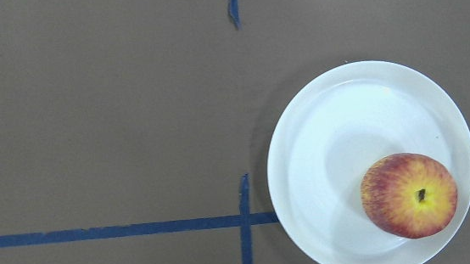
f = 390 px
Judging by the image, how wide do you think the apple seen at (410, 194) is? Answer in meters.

about 0.07 meters

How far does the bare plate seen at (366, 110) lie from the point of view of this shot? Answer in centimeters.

about 35 centimeters

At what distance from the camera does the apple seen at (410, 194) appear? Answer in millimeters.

about 295 millimeters

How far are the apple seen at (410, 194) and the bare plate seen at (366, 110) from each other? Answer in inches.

about 4 inches

